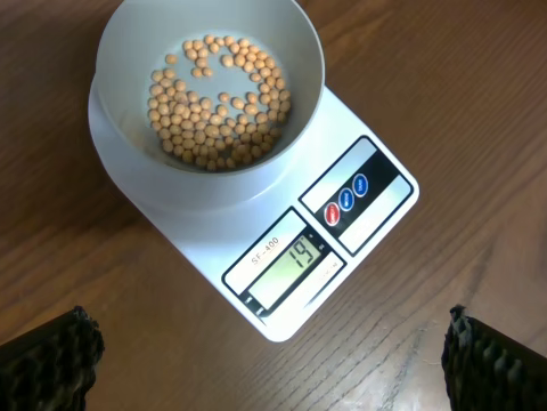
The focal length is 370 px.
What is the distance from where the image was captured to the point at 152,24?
0.21 meters

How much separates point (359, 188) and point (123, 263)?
0.17m

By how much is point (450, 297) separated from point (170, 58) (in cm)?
25.4

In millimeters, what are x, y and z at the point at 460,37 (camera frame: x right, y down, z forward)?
(155, -139, 303)

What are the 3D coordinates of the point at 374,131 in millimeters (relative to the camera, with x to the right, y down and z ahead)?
(78, -57, 285)

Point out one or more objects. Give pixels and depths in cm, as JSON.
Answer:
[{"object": "scale", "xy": [206, 247], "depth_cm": 23.9}, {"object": "bowl", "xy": [130, 79], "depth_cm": 21.5}, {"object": "display", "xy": [290, 265], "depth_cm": 24.7}]

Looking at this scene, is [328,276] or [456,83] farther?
[456,83]

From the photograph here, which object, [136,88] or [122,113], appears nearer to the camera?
[122,113]

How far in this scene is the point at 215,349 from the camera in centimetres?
25.2

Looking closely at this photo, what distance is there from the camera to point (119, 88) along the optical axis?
7.96 inches

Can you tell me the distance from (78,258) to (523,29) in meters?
0.40

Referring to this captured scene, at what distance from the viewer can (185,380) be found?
0.25 metres

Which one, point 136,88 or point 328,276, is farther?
point 328,276

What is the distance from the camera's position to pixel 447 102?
293 mm

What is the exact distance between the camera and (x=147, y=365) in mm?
248

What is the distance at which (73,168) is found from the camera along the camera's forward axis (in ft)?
0.87

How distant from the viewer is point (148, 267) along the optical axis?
0.846 feet

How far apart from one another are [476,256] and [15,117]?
35.5 centimetres
